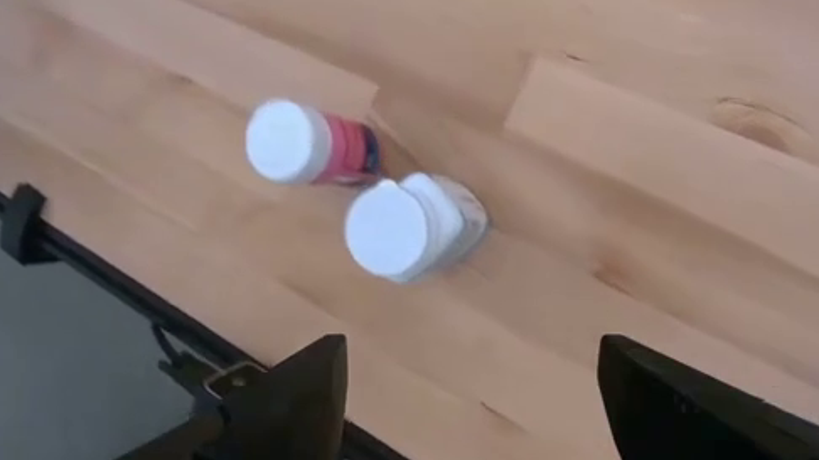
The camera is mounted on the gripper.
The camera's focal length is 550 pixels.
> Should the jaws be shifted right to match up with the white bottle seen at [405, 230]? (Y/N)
N
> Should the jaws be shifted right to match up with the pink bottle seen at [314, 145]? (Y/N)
N
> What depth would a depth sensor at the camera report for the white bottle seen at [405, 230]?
23.3 cm
